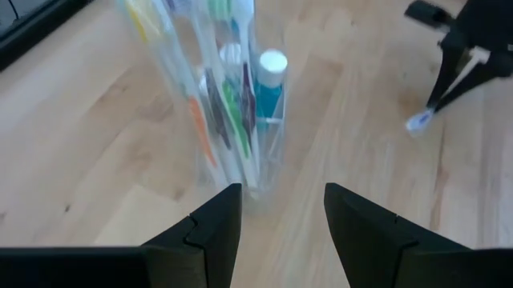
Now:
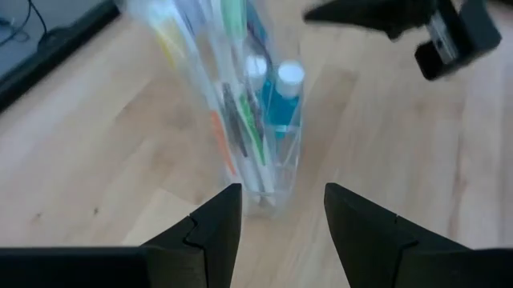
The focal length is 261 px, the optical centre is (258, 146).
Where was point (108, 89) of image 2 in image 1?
[80, 78]
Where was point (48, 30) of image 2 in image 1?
[20, 15]
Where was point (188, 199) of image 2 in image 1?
[167, 195]
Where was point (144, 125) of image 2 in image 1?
[119, 117]
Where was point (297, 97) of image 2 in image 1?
[280, 86]
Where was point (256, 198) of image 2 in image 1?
hidden
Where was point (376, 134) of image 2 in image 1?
[361, 126]
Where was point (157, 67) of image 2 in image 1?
[133, 56]
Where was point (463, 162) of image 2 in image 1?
[446, 154]
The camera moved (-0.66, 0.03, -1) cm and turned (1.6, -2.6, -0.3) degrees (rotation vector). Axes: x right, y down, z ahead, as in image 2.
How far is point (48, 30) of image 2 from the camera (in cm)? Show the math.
Same point in image 1: (20, 15)
Lens distortion: small
With the camera's turn undone = (20, 15) rotated by (-1.6, 2.6, 0.3) degrees = (44, 28)
Disparity in x = 44 - 48 = -4 px, too small to triangulate
Estimated depth ≈ 152.0 cm
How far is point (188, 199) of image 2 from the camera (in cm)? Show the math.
Same point in image 1: (167, 195)
Lens distortion: small
With the camera's turn undone = (167, 195) rotated by (-1.6, 2.6, 0.3) degrees = (179, 201)
Disparity in x = 179 - 188 = -9 px, too small to triangulate
Estimated depth ≈ 25.8 cm
